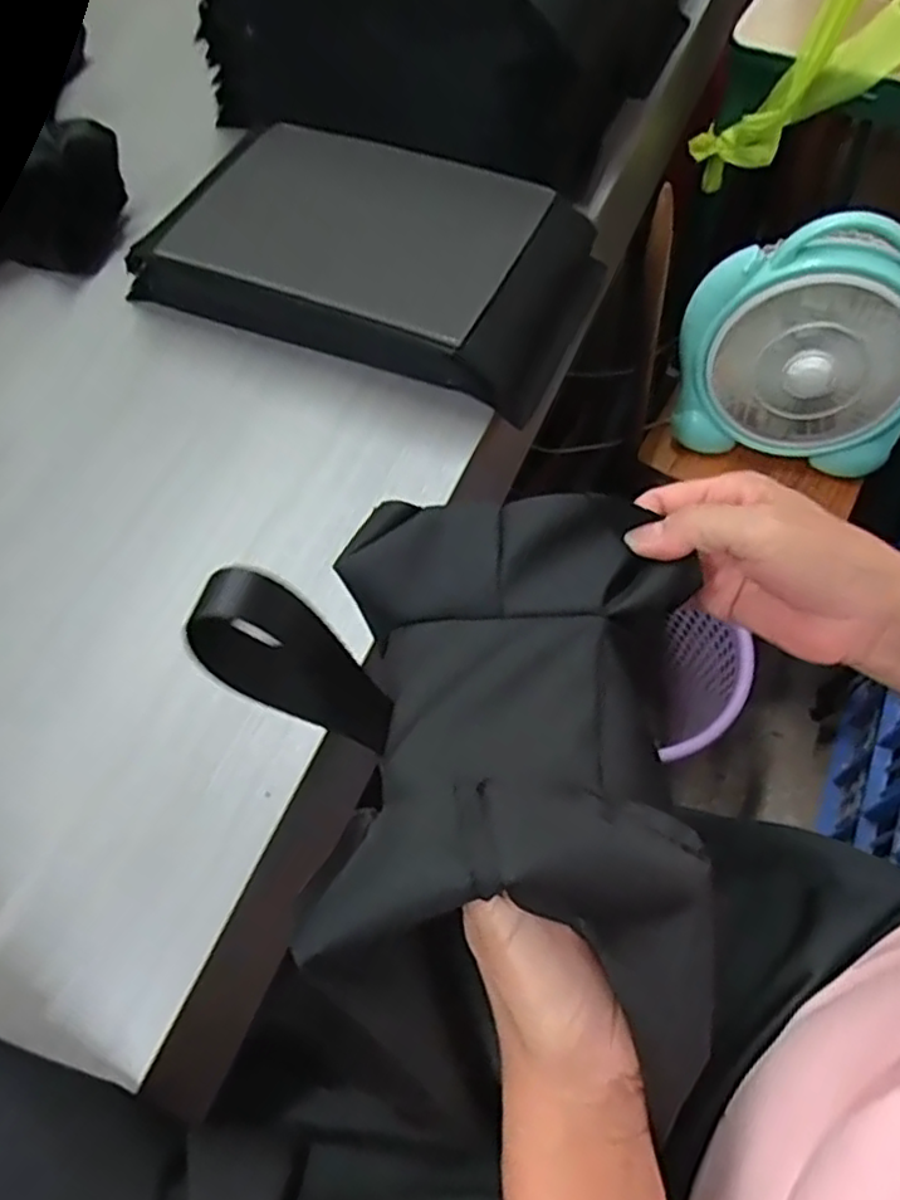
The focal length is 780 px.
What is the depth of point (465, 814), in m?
0.244
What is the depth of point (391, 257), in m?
0.495
